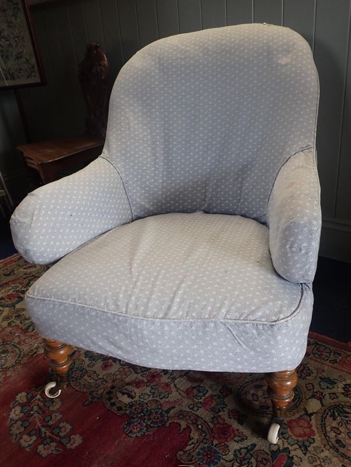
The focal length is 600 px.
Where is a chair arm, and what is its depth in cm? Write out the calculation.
Location: (295, 219)
Endpoints: (293, 281), (298, 152)
Apparent size = sqrt((298 - 293)^2 + (281 - 152)^2) = 129 px
Physical size ≈ 24.0 cm
Depth = focal length * physical size / apparent size = 600 * 24.0 / 129 = 111.6 cm
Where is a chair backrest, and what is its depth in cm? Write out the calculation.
Location: (212, 118)
Endpoints: (121, 176), (310, 55)
Apparent size = sqrt((310 - 121)^2 + (176 - 55)^2) = 224 px
Physical size ≈ 55.0 cm
Depth = focal length * physical size / apparent size = 600 * 55.0 / 224 = 147.3 cm
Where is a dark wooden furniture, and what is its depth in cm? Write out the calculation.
Location: (75, 146)
Endpoints: (35, 187), (106, 57)
Apparent size = sqrt((106 - 35)^2 + (187 - 57)^2) = 148 px
Physical size ≈ 50.3 cm
Depth = focal length * physical size / apparent size = 600 * 50.3 / 148 = 203.9 cm
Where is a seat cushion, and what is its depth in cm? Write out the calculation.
Location: (176, 296)
Endpoints: (31, 287), (309, 306)
Apparent size = sqrt((309 - 31)^2 + (306 - 287)^2) = 279 px
Physical size ≈ 54.3 cm
Depth = focal length * physical size / apparent size = 600 * 54.3 / 279 = 116.8 cm
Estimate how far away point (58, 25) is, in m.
2.210
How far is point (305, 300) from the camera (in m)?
1.110
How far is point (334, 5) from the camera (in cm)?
151.8
